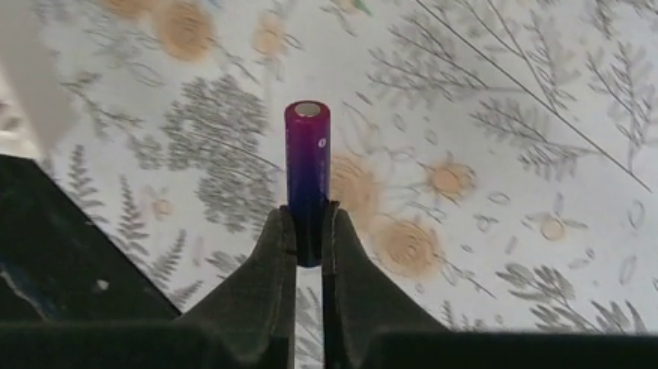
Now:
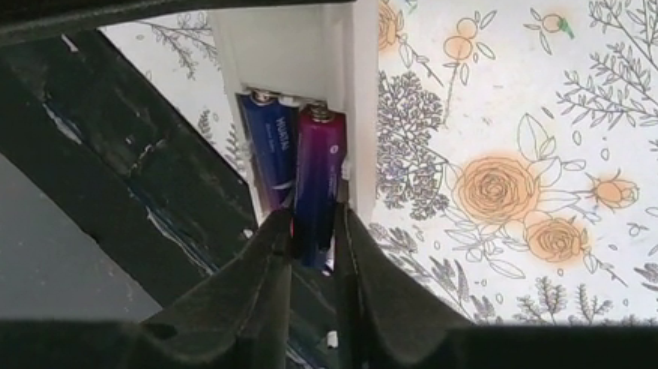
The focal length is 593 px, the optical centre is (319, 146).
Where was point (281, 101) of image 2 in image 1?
moved
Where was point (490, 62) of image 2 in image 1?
[299, 52]
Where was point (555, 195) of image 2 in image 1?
[392, 193]
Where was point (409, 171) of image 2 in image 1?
[244, 185]
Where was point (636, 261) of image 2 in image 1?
[495, 263]
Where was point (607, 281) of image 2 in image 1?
[472, 293]
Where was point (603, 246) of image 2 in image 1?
[456, 249]
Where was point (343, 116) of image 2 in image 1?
moved
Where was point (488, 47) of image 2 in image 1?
[294, 37]
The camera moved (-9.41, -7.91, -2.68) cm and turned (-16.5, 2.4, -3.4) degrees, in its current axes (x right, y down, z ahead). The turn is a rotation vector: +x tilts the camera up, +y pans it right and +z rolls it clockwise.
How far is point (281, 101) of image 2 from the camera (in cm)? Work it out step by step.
Match in image 1: it moved, so can't triangulate
Estimated depth ~ 12.2 cm
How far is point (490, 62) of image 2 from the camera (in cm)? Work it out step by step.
Match in image 1: (299, 52)
Lens distortion: small
Without the rotation = (299, 52) rotated by (16.5, -2.4, 3.4) degrees = (282, -139)
Disparity in x = 282 - 490 = -208 px
Pixels from centre = 282 - 319 = -37 px
Depth = (focal length * move right - pixels from centre * move ahead) / disparity = (593 * (-9.41) - (-37) * (-2.68)) / (-208) = (-5580.13 - 99.16) / (-208) = -5679.29 / (-208) = 27.3 cm
